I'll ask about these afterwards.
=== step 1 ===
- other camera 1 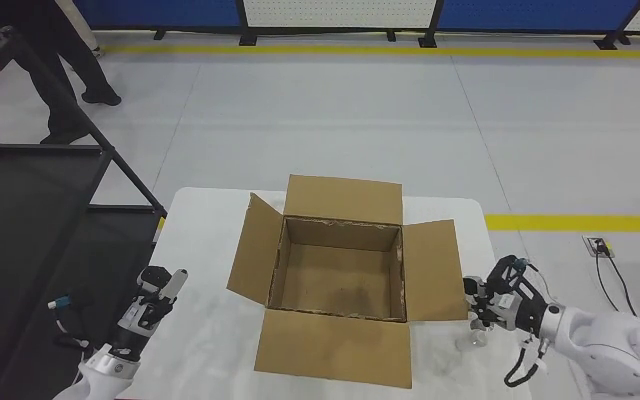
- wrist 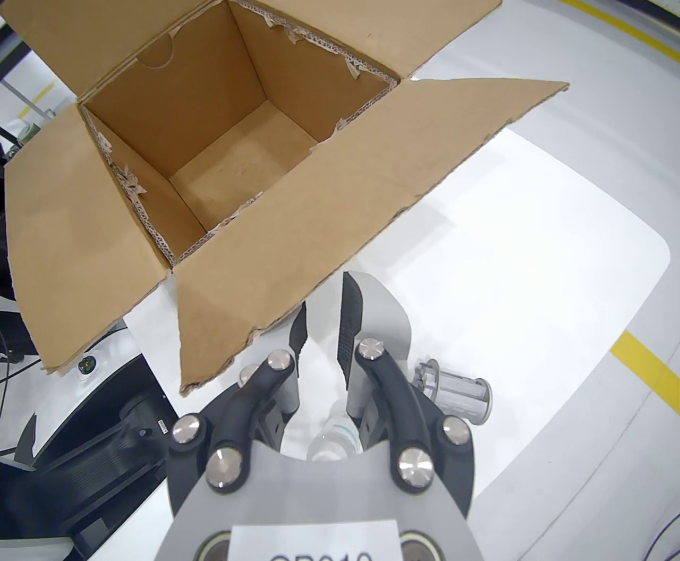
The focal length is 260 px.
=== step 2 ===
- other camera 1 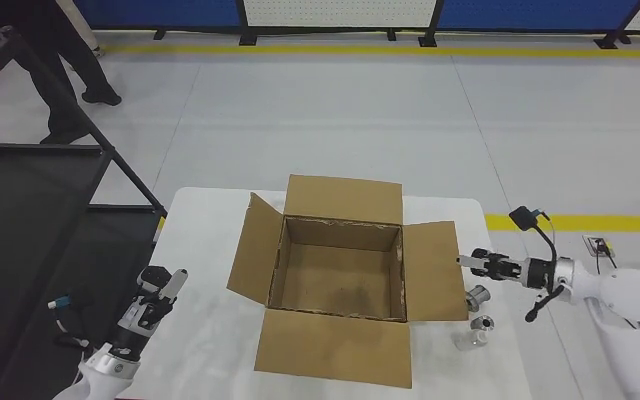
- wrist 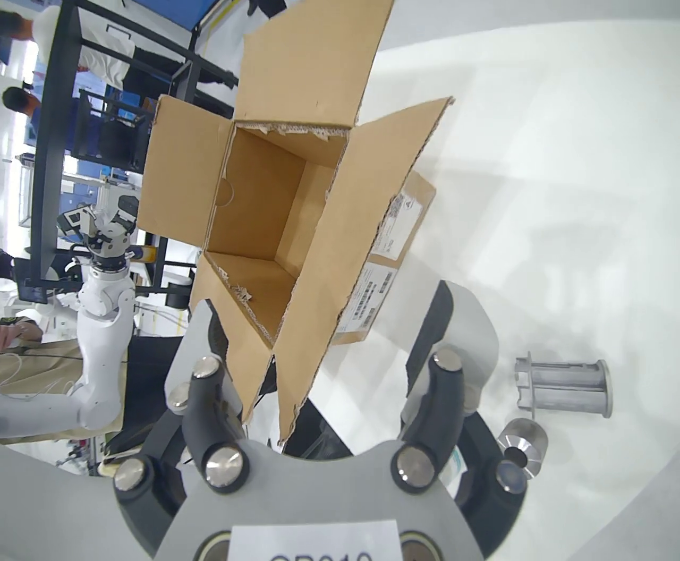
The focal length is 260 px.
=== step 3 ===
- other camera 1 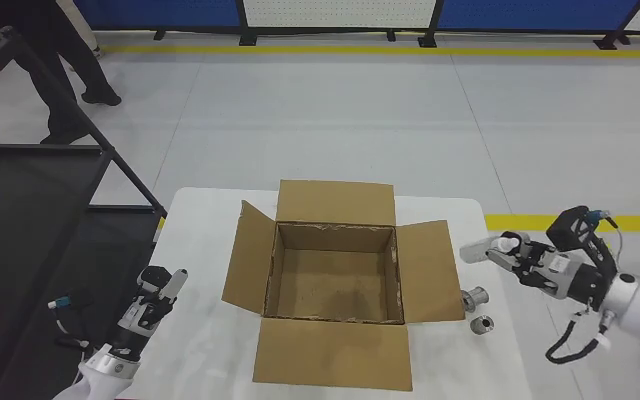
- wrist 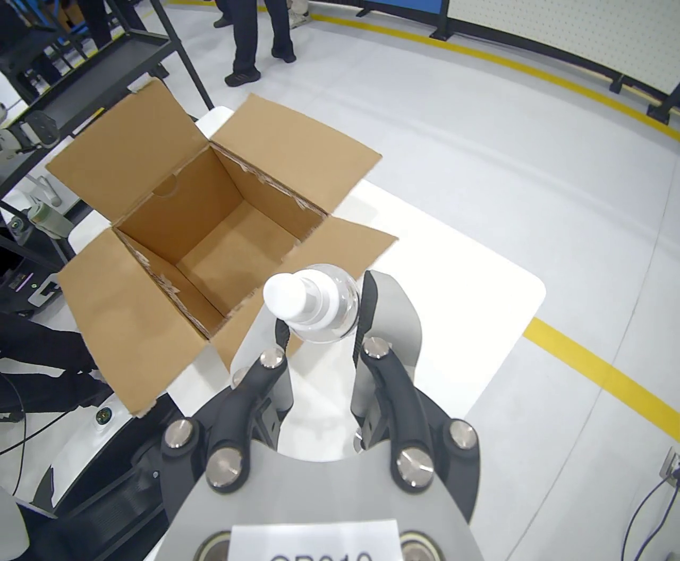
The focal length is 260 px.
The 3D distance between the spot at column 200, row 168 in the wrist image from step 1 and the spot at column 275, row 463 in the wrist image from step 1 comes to 47cm.
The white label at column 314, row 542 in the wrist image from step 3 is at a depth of 5cm.
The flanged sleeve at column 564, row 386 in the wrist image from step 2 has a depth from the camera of 19cm.
